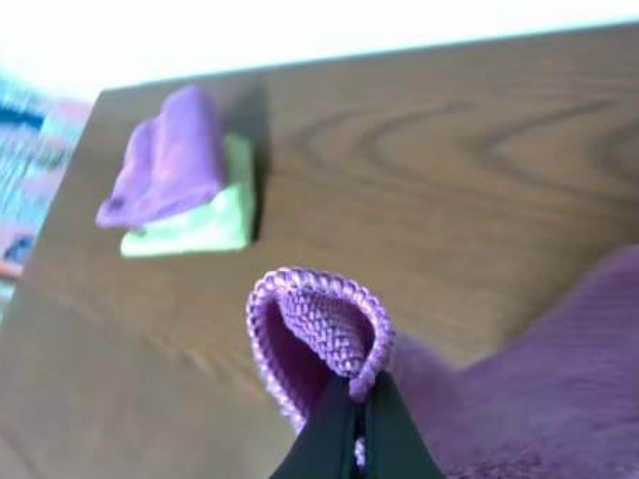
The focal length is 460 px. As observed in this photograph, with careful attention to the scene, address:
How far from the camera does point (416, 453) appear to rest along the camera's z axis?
0.061 m

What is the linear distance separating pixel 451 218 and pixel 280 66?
12.36 inches

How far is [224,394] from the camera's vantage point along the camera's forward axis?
439 mm

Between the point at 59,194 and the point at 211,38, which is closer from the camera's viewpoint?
the point at 211,38

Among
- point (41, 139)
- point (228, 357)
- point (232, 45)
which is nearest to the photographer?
point (228, 357)

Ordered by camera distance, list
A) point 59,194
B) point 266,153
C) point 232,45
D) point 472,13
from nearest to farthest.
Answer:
point 472,13 → point 266,153 → point 232,45 → point 59,194

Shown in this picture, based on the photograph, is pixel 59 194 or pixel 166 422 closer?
pixel 166 422

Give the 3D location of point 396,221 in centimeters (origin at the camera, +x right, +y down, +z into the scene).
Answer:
(6.6, -1.5, 38.4)

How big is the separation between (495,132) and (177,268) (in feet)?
1.235

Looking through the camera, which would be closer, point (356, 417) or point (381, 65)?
point (356, 417)

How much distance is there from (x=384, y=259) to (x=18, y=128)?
3.026 feet

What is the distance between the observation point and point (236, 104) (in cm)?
57.7

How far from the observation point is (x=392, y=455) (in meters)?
0.060

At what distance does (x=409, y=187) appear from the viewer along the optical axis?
386 millimetres

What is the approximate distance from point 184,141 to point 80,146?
1.406 feet

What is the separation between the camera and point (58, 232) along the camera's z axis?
757mm

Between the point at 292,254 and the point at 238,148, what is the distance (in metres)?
0.140

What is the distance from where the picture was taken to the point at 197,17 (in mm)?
567

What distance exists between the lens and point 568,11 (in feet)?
1.123

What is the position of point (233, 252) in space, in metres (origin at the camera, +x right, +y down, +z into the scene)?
(-0.089, 0.013, 0.493)

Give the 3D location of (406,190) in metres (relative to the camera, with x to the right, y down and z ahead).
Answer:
(0.076, -0.042, 0.388)

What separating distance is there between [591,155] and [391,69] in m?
0.213

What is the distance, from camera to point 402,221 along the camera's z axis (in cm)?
38.1
